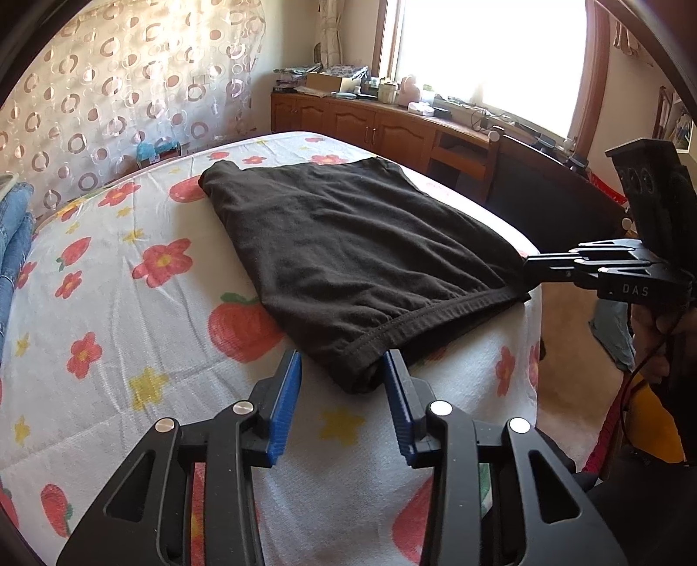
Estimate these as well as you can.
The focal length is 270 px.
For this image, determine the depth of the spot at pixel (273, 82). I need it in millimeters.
1537 millimeters
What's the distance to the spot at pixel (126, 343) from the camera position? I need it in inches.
4.6 inches
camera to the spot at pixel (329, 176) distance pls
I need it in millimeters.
251 millimeters
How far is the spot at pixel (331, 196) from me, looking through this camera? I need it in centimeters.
22.4 centimeters
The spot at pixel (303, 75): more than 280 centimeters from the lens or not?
no
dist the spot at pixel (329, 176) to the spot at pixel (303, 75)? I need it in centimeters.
178.7 centimeters
